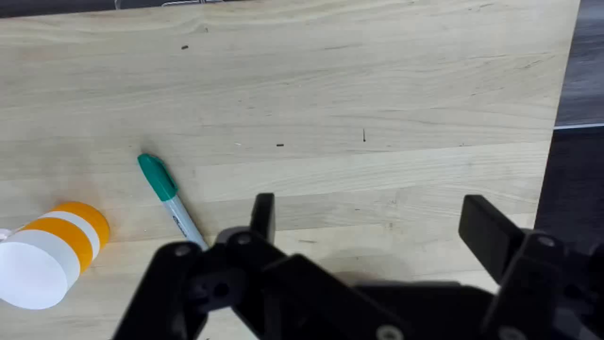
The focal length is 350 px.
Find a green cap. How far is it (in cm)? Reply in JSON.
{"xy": [162, 183], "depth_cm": 34.9}
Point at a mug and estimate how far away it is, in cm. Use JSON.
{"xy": [49, 250], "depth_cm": 30.3}
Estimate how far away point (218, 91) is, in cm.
33.4
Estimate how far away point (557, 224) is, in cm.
122.2
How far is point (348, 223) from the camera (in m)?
0.390
